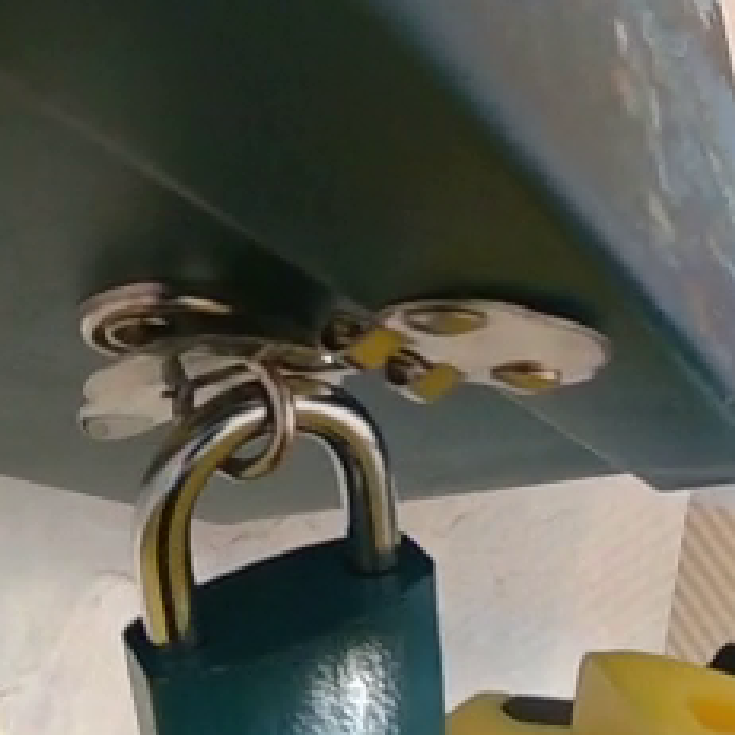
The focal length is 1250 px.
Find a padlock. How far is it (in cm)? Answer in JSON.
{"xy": [281, 672], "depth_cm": 9.2}
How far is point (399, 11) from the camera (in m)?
0.06
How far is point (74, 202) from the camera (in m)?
0.08
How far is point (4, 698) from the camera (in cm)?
19.7
